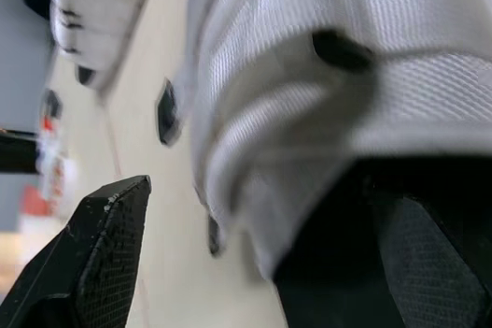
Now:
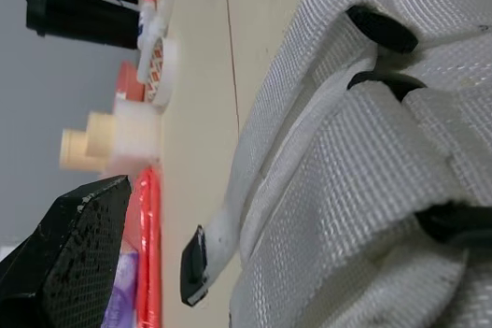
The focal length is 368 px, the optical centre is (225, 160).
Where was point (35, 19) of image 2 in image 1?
out of view
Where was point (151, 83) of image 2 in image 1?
[55, 198]
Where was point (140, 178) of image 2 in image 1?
hidden
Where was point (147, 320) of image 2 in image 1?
out of view
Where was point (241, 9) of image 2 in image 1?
[119, 127]
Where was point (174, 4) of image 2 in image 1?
[69, 130]
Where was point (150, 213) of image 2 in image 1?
hidden
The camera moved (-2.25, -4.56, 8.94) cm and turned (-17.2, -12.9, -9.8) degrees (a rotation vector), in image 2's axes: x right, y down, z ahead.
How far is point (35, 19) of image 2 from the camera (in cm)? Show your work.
Same point in image 1: out of view, so can't triangulate
Depth ≈ 59.1 cm
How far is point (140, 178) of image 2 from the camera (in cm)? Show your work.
Same point in image 1: hidden, so can't triangulate
Depth ≈ 49.9 cm
